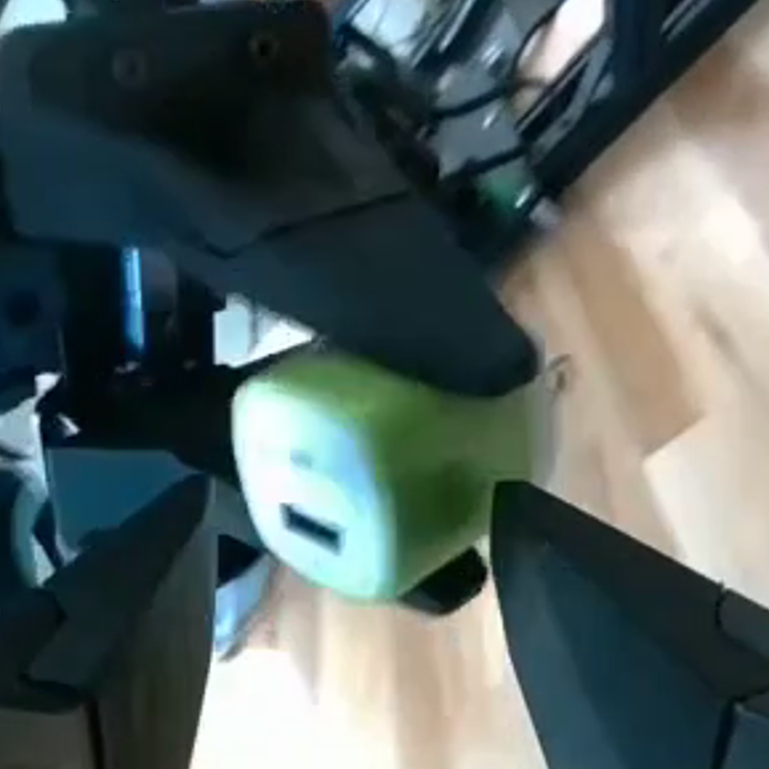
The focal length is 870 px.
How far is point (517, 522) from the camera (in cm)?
9.3
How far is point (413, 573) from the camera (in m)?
0.11
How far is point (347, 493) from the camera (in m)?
0.11
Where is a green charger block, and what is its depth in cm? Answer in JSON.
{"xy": [371, 477], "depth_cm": 10.5}
